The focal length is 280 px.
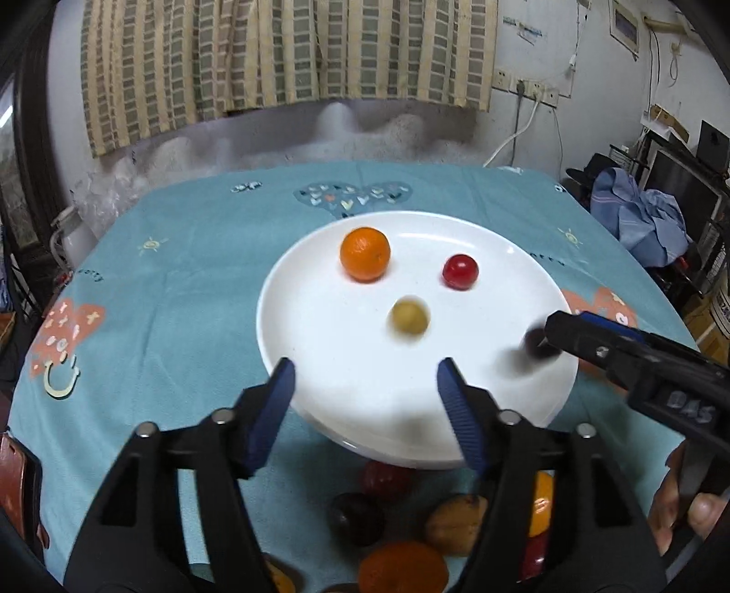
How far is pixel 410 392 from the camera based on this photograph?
0.179 metres

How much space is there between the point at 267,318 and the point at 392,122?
2.916ft

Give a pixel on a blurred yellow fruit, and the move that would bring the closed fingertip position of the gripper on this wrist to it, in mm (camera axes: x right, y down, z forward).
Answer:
[409, 316], offset (31, -16, 63)

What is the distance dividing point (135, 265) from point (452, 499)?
40.3 centimetres

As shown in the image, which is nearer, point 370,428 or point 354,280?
point 370,428

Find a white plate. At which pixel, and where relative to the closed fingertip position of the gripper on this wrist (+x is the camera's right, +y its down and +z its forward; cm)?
[346, 366], offset (-1.3, 1.9, 6.4)

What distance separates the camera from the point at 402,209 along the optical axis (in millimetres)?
353

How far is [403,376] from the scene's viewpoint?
0.188 meters

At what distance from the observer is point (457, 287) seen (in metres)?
0.244

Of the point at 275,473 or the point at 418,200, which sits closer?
the point at 275,473

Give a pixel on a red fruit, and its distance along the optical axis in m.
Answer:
(459,271), 0.236 m

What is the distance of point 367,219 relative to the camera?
0.288 meters

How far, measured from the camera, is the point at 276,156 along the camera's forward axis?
2.847 feet

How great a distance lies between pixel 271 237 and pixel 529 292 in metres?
0.279

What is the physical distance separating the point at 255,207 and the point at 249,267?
0.441ft

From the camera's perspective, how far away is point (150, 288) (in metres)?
0.243

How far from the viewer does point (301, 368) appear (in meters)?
0.181

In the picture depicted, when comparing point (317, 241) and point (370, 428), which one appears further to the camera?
point (317, 241)

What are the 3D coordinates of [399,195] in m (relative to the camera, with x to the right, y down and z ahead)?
(0.050, -0.136, 0.385)

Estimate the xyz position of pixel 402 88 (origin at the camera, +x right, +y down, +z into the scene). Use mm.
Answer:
(119, -632, 712)
